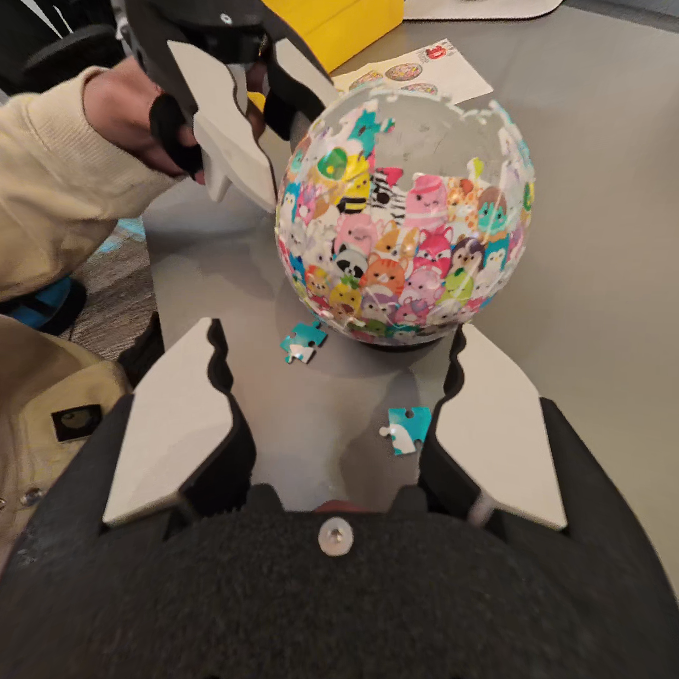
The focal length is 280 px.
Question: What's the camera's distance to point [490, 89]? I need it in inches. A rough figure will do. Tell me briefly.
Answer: From the lens, point [490, 89] is about 12 inches away.

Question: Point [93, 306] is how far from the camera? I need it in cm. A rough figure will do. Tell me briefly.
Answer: Seen from the camera, point [93, 306] lies at a depth of 134 centimeters.

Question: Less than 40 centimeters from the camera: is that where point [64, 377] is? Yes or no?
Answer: yes

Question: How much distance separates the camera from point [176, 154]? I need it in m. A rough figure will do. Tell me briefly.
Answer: Point [176, 154] lies at roughly 0.18 meters from the camera.

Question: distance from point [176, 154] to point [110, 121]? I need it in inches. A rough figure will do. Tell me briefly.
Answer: Measured in 3D, the distance from point [176, 154] to point [110, 121] is 3 inches.

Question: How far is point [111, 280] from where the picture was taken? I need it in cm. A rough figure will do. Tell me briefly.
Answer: The distance between the lens and point [111, 280] is 140 centimeters.

